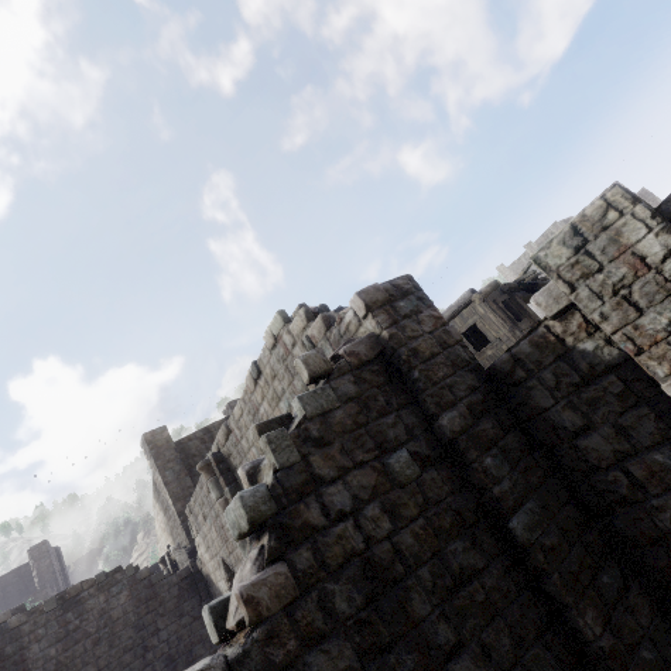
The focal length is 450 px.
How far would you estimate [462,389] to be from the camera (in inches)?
271

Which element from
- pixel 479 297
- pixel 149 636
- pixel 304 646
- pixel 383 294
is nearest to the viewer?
pixel 304 646

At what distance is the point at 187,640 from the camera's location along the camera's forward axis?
20.5 metres

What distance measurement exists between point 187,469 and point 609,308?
75.8 ft

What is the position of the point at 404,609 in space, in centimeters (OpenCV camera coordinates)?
(72, 292, 524)

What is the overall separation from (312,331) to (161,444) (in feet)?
61.1

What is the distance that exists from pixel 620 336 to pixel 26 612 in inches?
928

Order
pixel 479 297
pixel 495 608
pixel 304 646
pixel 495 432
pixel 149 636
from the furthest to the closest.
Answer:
pixel 149 636 > pixel 479 297 > pixel 495 432 > pixel 495 608 > pixel 304 646

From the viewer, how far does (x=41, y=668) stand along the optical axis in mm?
18158

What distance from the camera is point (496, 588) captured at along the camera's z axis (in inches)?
227

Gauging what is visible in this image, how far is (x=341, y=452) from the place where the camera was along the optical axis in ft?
19.5

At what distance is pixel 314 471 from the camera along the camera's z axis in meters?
5.67

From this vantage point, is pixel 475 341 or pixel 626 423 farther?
pixel 475 341

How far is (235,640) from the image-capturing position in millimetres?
4755

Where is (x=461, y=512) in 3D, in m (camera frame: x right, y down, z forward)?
(1.58, 2.22, 6.12)

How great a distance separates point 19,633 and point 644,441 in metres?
23.1

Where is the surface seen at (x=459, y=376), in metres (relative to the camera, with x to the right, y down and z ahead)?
(1.84, 0.59, 6.99)

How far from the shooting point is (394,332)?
275 inches

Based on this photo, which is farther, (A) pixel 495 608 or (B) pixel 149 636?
(B) pixel 149 636

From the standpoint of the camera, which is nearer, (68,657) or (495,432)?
(495,432)

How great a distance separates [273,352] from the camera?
10.3 m

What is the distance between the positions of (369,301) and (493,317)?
434 inches

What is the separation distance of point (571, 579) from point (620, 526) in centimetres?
109
